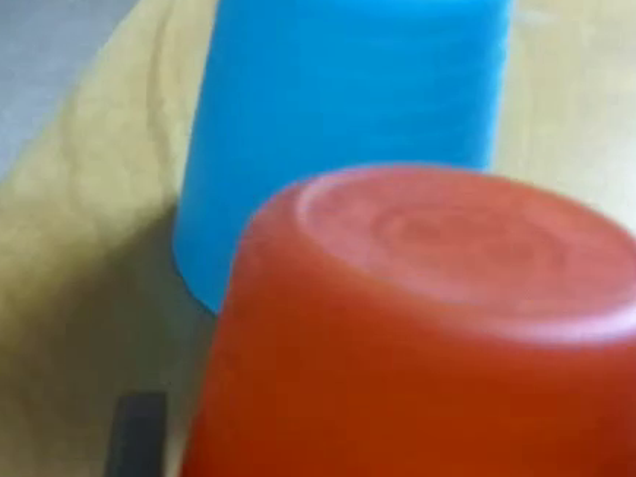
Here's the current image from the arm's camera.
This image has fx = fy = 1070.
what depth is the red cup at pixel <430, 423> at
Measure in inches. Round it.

5 inches.

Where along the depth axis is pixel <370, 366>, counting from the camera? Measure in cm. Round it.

12 centimetres.

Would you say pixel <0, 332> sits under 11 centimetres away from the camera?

No.

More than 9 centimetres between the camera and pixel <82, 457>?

Yes.

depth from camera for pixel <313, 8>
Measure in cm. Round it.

20 centimetres.

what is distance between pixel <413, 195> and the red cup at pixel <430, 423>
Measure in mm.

36 millimetres.

